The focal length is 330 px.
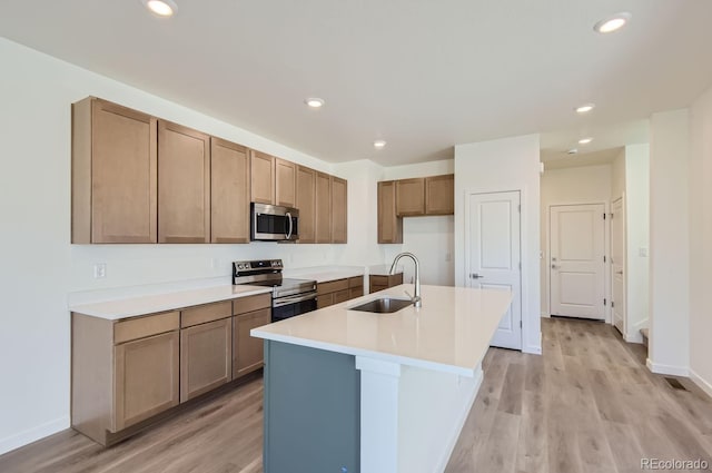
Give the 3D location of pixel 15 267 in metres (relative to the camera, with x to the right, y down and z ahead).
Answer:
(-2.21, 0.20, 2.13)

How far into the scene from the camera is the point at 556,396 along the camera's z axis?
111 inches

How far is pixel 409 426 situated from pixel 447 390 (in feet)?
2.40

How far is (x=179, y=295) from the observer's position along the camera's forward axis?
283 centimetres

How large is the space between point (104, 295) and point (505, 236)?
4164mm

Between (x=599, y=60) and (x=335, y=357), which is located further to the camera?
(x=599, y=60)

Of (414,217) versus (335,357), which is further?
(414,217)

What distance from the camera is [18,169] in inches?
84.8

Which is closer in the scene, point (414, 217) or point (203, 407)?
point (203, 407)

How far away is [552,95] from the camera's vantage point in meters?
2.86

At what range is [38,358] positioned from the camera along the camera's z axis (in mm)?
2215

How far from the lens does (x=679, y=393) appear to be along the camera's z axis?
2.88 meters

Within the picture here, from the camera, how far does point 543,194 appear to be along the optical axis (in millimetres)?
5871

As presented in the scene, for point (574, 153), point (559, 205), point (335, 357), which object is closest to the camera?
point (335, 357)

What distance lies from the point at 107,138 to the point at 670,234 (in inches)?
199

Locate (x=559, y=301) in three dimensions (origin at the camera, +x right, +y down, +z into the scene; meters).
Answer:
(3.57, 1.14, 5.79)

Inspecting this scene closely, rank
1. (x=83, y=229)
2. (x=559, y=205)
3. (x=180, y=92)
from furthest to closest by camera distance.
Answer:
(x=559, y=205)
(x=180, y=92)
(x=83, y=229)

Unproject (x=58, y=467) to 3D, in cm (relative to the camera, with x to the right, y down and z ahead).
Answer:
(-174, 135, 192)

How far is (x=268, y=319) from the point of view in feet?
10.5

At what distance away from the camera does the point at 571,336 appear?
15.1 feet

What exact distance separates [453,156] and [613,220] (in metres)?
2.85

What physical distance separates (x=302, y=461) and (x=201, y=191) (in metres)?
2.32

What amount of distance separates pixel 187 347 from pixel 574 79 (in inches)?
144
